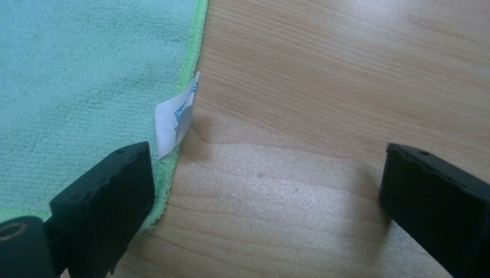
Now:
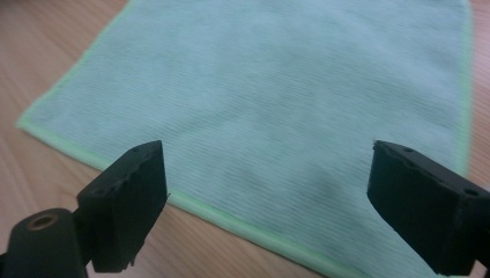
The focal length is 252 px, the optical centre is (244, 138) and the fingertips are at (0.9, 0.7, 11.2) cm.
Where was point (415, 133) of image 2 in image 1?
[142, 53]
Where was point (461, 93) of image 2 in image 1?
[195, 5]
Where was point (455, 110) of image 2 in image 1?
[188, 23]
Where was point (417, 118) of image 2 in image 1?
[149, 39]
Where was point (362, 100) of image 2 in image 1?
[91, 32]
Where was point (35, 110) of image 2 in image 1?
out of view
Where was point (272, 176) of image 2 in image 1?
out of view
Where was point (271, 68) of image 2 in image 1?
out of view
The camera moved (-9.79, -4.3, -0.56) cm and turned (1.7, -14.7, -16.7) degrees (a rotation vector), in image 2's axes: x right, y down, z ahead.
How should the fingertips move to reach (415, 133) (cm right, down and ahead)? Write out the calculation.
In image 1: (142, 53)
Lens distortion: small
With the camera's turn undone = (142, 53) rotated by (-1.7, 14.7, 16.7) degrees = (237, 50)
Disparity in x = 237 - 415 = -178 px
Pixels from centre = 237 - 244 = -7 px
Depth = (focal length * move right - pixels from centre * move ahead) / disparity = (252 * (-9.79) - (-7) * (-0.56)) / (-178) = (-2467.08 - 3.92) / (-178) = -2471 / (-178) = 13.9 cm
Right of the camera = (x - centre x) * depth / focal length = (415 - 244) * 13.9 / 252 = 9.4 cm
Down from the camera = (y - centre y) * depth / focal length = (133 - 138) * 13.9 / 252 = -0.3 cm
From the fingertips = (right, down, depth) - fingertips = (9.4, -0.3, 13.9) - (0.9, 0.7, 11.2) = (8.5, -1.0, 2.7) cm
Between the fingers? no
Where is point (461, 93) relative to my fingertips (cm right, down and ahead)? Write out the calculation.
In image 1: (195, 5)
Lens distortion: small
With the camera's turn undone = (195, 5) rotated by (-1.7, 14.7, 16.7) degrees = (298, 15)
Disparity in x = 298 - 461 = -163 px
Pixels from centre = 298 - 244 = 54 px
Depth = (focal length * move right - pixels from centre * move ahead) / disparity = (252 * (-9.79) - 54 * (-0.56)) / (-163) = (-2467.08 - (-30.24)) / (-163) = -2436.84 / (-163) = 14.9 cm
Right of the camera ≈ 13.0 cm
Down from the camera ≈ -2.7 cm
From the fingertips = (right, down, depth) - fingertips = (13.0, -2.7, 14.9) - (0.9, 0.7, 11.2) = (12.1, -3.4, 3.7) cm
Between the fingers? no
